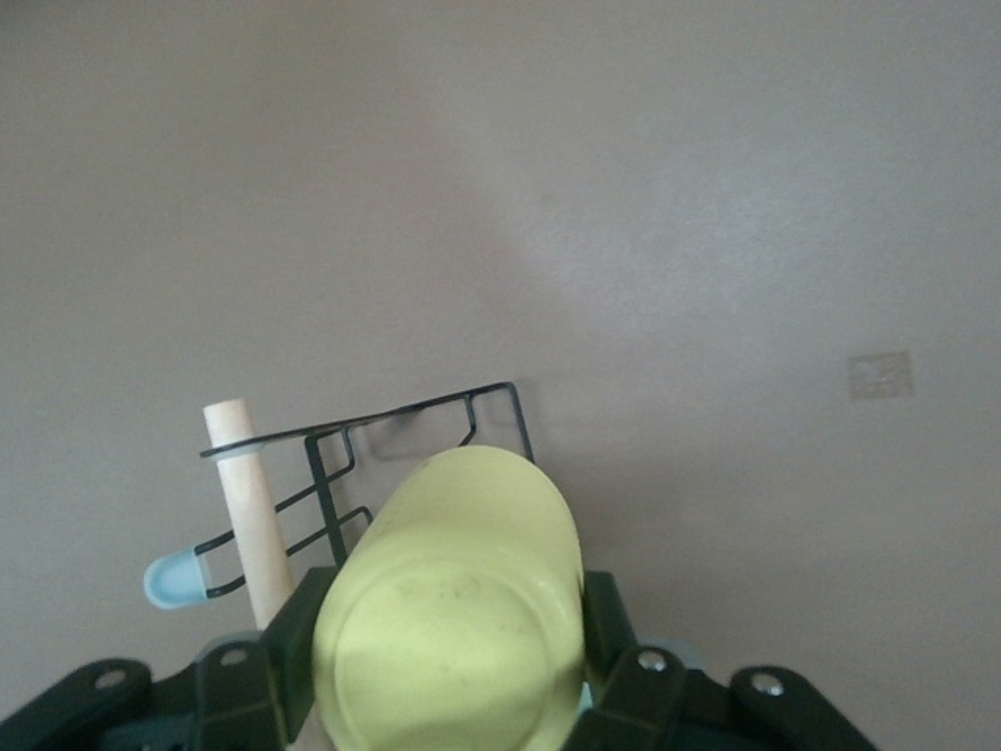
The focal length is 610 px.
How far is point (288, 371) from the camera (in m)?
0.38
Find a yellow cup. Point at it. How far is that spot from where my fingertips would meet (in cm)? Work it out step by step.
Where the fingertips would meet: at (464, 598), depth ≈ 16.4 cm
Yellow cup: at (449, 634), depth ≈ 12.1 cm
Ahead = object depth - fingertip depth = 12.1 - 16.4 = -4.3 cm
Right of the fingertips ≈ 0.0 cm
Down from the fingertips ≈ -0.8 cm
Total distance = sqrt(ahead^2 + right^2 + down^2) = sqrt((-4.3)^2 + 0.0^2 + (-0.8)^2) = 4.4 cm
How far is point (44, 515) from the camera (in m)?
0.41
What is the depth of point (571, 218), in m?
0.34
